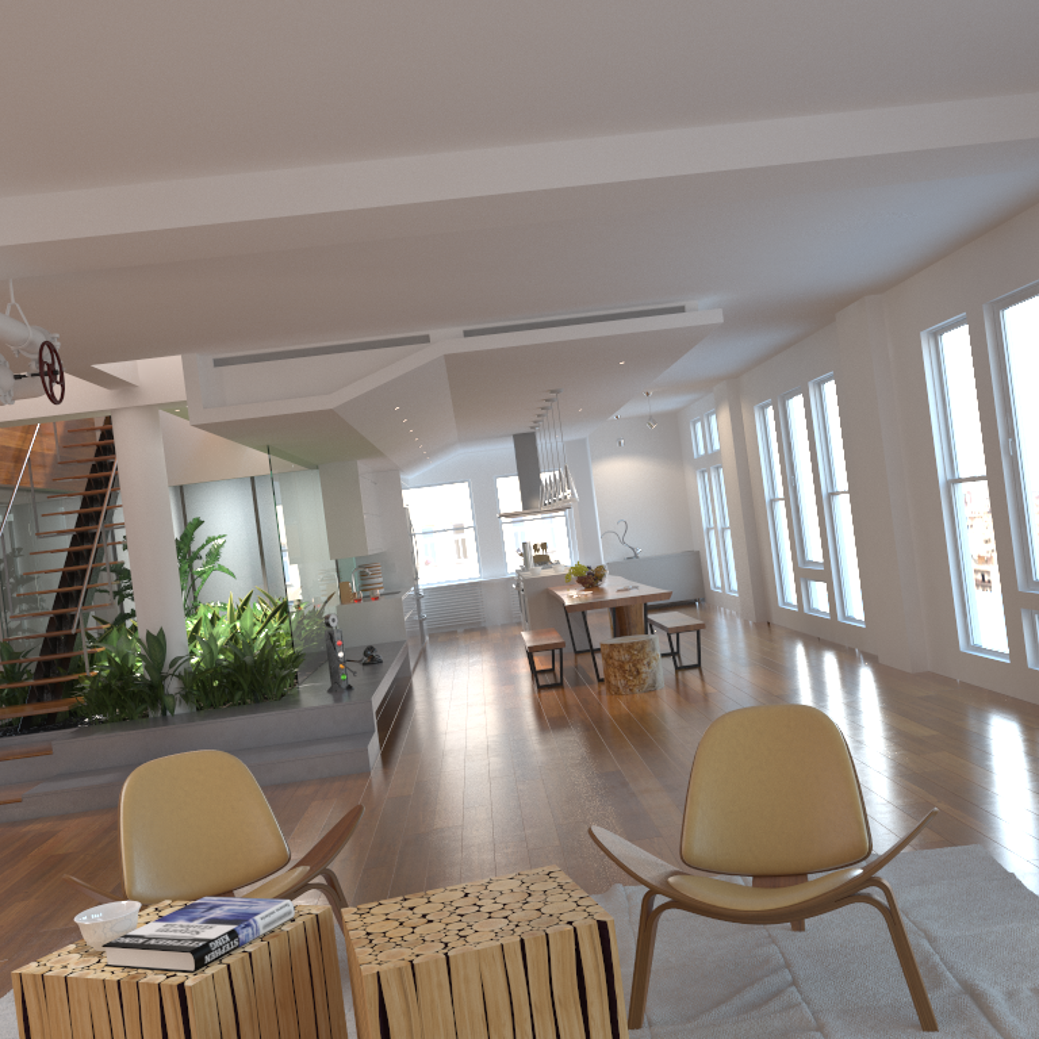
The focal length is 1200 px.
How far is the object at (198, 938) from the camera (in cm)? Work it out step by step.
Edges: (104, 951), (294, 906)
Actual span ≈ 45.7 cm
Span in pixels = √((294 - 104)² + (951 - 906)²) = 195 px
Depth = focal length · actual span / span in pixels = 1200 · 45.7 / 195 = 281.2 cm
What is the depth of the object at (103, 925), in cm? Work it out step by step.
Edges: (81, 934), (140, 905)
Actual span ≈ 15.8 cm
Span in pixels = √((140 - 81)² + (934 - 905)²) = 66 px
Depth = focal length · actual span / span in pixels = 1200 · 15.8 / 66 = 287.3 cm
